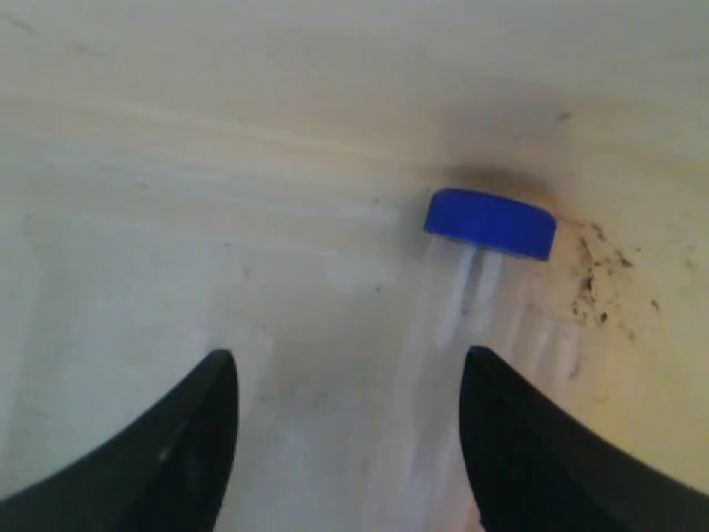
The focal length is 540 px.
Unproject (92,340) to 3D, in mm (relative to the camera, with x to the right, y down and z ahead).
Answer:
(-74, 29, 156)

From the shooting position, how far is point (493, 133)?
0.167 meters

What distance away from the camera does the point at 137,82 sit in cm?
15.6

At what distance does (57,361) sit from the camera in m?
0.155

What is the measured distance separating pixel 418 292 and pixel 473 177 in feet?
0.127

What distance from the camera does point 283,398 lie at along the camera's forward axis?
0.161m

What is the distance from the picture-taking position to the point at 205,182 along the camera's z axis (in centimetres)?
16.0

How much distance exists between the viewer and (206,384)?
0.097m

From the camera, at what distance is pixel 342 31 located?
0.163 m

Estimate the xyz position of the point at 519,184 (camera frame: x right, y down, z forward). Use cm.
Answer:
(5.1, -1.7, 16.7)

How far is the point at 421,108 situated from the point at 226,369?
9.9 cm

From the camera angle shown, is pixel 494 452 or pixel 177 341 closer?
pixel 494 452

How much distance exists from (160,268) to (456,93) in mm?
102

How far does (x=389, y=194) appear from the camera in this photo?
0.165 metres

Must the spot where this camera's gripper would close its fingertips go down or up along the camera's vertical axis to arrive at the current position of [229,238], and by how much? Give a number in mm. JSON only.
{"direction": "up", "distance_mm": 32}

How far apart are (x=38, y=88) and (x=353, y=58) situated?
3.52 inches

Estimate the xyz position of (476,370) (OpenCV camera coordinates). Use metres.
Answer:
(0.024, 0.025, 0.106)

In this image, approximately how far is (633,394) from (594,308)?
0.030m

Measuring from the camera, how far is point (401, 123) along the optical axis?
0.540ft

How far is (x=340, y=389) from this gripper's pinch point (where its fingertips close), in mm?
45

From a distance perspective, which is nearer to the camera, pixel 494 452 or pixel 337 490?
pixel 494 452

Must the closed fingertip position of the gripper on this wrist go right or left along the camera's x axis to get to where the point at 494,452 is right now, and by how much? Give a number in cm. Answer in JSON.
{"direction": "right", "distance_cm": 2.5}

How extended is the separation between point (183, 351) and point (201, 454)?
71 mm

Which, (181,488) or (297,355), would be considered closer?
(181,488)

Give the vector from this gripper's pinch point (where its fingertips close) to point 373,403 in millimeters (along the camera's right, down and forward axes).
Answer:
(7, 17, 44)
